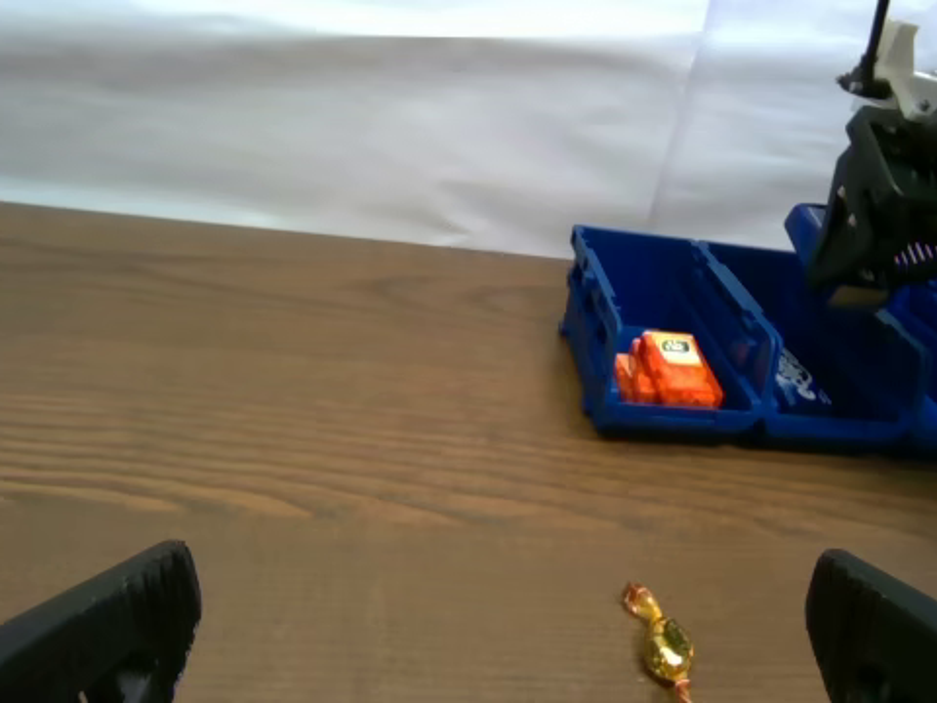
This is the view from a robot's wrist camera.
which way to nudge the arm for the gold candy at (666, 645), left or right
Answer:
Right
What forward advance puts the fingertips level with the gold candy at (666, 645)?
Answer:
Roughly 11.9 centimetres
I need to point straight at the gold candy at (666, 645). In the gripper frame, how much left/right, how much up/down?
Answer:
Right: 6.8 centimetres; down: 15.7 centimetres
